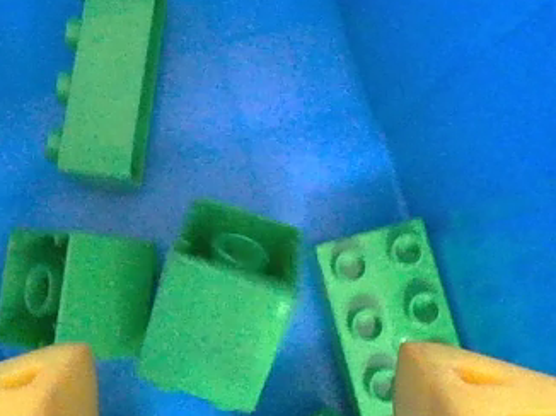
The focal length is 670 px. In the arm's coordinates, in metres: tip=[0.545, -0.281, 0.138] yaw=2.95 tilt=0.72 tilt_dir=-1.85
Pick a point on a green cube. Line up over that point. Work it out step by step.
Green cube: pixel (219, 304)
Spot straight below the gripper: (221, 350)
Error right in the image ≈ -0.001 m
Error up in the image ≈ 0.011 m
Image right, in the arm's axes = (cos(yaw), sin(yaw)) = (cos(2.95), sin(2.95)) = (-0.982, 0.190)
Image up, in the arm's axes = (-sin(yaw), cos(yaw)) = (-0.190, -0.982)
Move = error right × image right + error up × image up = -0.001 × (-0.982, 0.190) + 0.011 × (-0.190, -0.982) = (-0.001, -0.011) m
Goal = tip + move = (0.545, -0.281) + (-0.001, -0.011) = (0.544, -0.292) m
Distance to move = √((-0.001)² + (-0.011)²) = 0.011 m
Lined up already (within 0.02 m)? 0.011 < 0.02, so yes
